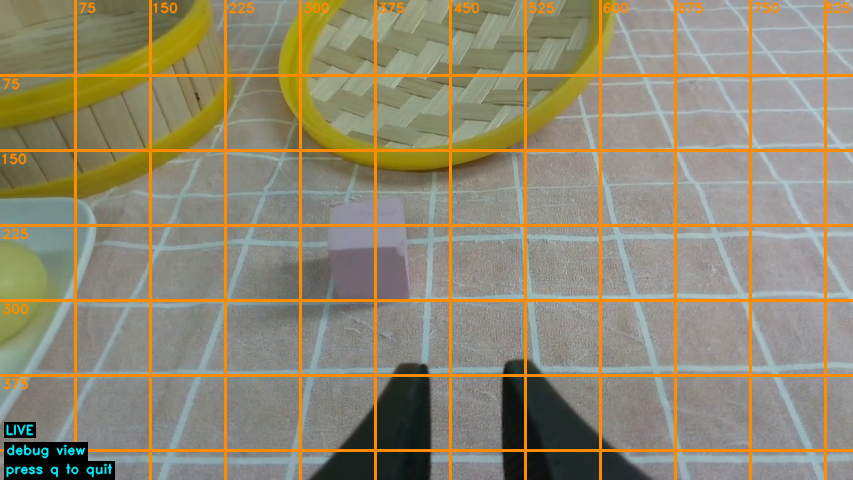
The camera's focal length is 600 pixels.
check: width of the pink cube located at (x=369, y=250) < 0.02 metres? No
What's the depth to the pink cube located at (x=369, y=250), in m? Seen from the camera, the pink cube located at (x=369, y=250) lies at a depth of 0.263 metres.
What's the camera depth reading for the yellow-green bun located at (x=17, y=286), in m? The distance between the lens and the yellow-green bun located at (x=17, y=286) is 0.261 metres.
